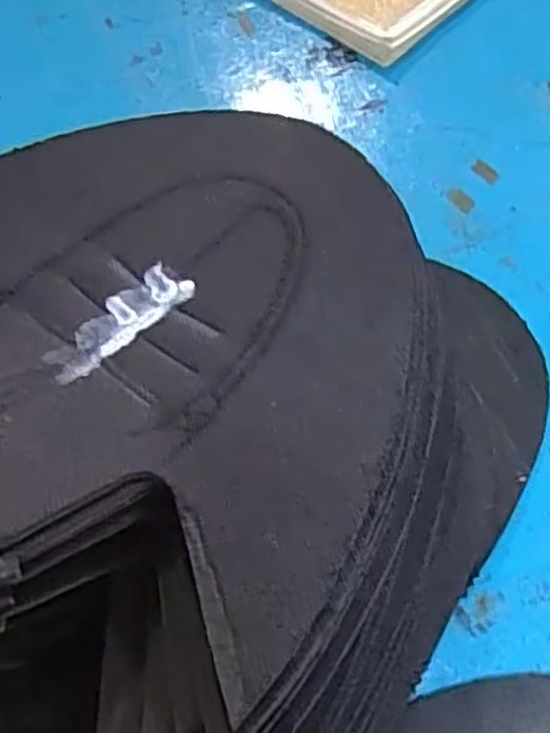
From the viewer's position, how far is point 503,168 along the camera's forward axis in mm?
345

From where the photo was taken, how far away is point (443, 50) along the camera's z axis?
15.06 inches

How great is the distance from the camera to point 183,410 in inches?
8.41

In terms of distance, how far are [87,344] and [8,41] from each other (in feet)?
0.92

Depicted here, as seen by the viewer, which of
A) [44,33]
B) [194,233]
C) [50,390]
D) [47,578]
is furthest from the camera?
[44,33]

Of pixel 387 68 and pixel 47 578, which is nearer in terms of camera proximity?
pixel 47 578

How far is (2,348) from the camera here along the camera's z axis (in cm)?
23.3

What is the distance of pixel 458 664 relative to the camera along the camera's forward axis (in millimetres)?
260

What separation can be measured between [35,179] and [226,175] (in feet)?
0.21

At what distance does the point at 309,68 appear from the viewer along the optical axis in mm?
395

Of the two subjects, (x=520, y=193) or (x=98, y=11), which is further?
(x=98, y=11)

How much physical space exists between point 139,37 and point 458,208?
209mm

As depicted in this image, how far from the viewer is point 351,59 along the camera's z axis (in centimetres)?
38.8

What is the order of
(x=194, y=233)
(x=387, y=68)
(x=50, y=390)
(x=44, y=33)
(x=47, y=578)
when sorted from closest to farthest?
1. (x=47, y=578)
2. (x=50, y=390)
3. (x=194, y=233)
4. (x=387, y=68)
5. (x=44, y=33)

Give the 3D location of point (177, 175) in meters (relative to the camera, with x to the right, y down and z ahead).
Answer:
(-0.033, -0.067, 0.263)

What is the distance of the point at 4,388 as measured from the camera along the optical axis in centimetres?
21.7

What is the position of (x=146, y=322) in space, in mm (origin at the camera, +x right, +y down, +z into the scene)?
(-37, -14, 235)

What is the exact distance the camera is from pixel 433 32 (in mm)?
388

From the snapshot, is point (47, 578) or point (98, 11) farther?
point (98, 11)

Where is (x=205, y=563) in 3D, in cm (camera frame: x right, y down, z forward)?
(-1.5, 4.6, 19.1)

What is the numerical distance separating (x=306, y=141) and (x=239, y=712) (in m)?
0.18

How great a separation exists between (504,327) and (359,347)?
11.3 cm

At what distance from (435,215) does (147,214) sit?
0.479ft
